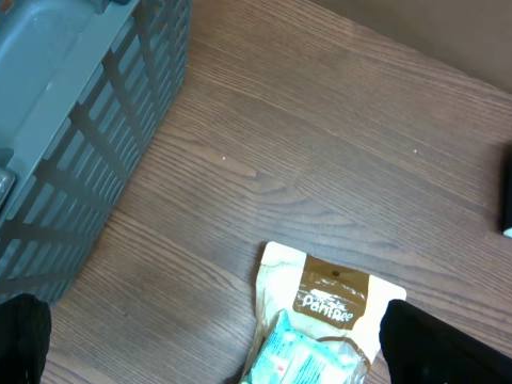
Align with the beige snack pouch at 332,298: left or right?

Right.

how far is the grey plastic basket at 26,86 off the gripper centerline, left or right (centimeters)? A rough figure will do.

Left by 23 cm.

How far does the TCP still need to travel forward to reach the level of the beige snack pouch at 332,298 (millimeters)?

201 mm.

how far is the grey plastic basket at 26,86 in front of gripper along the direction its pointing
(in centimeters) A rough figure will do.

37 cm.

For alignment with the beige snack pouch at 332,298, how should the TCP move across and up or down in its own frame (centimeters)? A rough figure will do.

Right by 12 cm, down by 18 cm.

